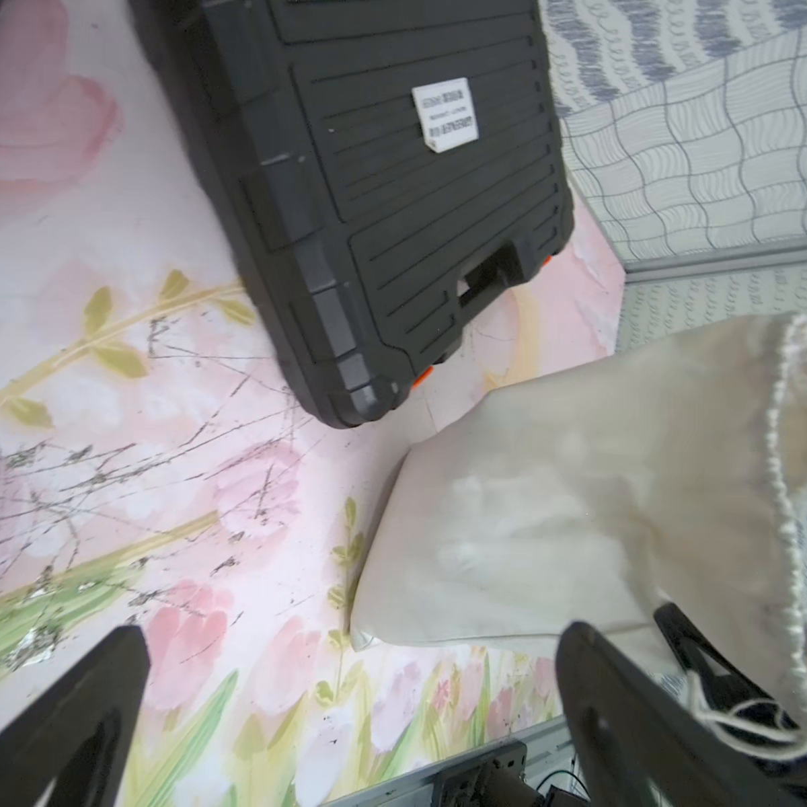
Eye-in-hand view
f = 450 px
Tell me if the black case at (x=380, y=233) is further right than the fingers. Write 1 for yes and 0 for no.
1
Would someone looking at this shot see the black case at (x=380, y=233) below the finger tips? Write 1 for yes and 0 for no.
0.
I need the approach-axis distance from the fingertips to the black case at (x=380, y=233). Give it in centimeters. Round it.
Looking down the gripper's axis, the fingertips are behind the black case at (x=380, y=233) by 23 centimeters.
